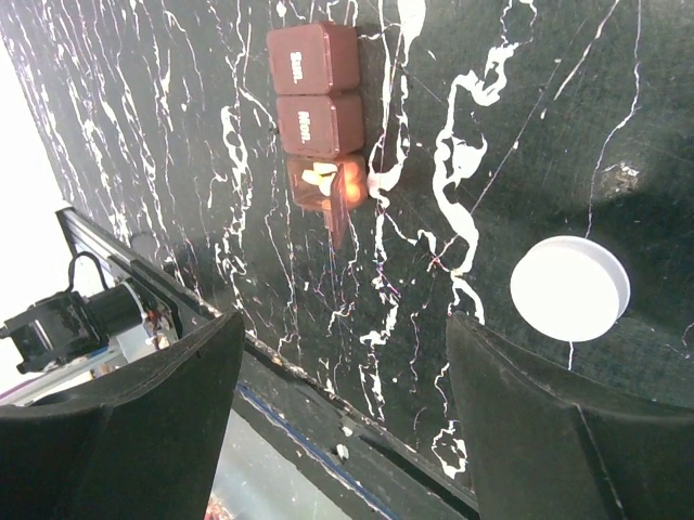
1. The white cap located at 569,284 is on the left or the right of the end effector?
right
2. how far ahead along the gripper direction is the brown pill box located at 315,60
10.3 centimetres
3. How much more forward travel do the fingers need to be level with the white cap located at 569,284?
1.2 centimetres
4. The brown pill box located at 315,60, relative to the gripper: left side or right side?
left
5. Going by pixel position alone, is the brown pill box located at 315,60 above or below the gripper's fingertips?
above
